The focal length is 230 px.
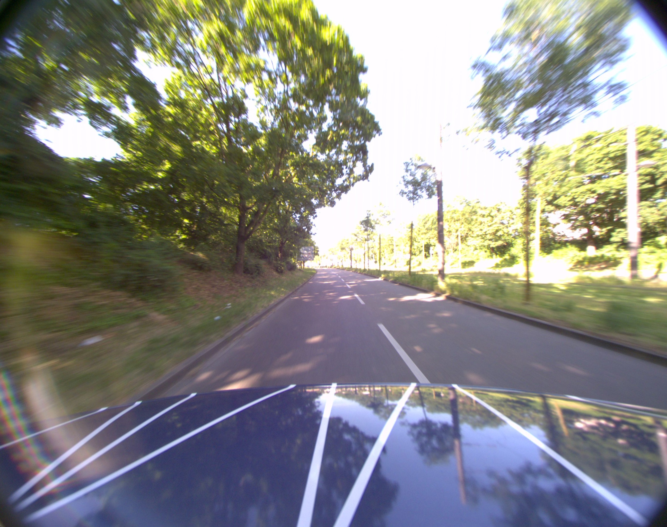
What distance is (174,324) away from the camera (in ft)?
16.9

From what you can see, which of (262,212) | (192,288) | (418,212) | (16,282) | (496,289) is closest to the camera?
(16,282)

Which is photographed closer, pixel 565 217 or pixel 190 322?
pixel 190 322

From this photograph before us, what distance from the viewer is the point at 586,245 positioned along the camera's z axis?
25.2m

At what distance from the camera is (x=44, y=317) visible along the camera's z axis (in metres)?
3.55

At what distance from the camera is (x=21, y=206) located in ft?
15.2

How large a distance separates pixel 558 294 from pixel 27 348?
47.3 ft

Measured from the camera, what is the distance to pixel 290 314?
26.5ft

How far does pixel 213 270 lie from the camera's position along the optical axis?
11.2 m

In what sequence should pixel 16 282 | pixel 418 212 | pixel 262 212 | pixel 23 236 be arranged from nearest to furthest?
pixel 16 282 → pixel 23 236 → pixel 262 212 → pixel 418 212

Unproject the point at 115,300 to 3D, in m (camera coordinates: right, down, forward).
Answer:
(-4.49, 0.71, 4.79)

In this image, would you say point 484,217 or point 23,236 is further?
point 484,217

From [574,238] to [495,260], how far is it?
28.9ft

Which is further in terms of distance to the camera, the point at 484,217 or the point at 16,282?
the point at 484,217

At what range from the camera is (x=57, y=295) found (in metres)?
4.19

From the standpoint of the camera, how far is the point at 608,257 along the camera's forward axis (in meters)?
21.9

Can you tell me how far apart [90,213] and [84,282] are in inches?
159

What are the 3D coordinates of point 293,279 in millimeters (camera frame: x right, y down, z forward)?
(-3576, 1126, 20378)

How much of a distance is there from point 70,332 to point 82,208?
4140mm

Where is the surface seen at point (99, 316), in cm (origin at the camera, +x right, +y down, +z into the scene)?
(-424, 91, 421)

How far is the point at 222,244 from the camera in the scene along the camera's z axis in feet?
54.4

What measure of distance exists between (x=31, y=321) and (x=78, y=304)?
2.54 ft

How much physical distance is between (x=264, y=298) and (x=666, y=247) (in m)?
31.3
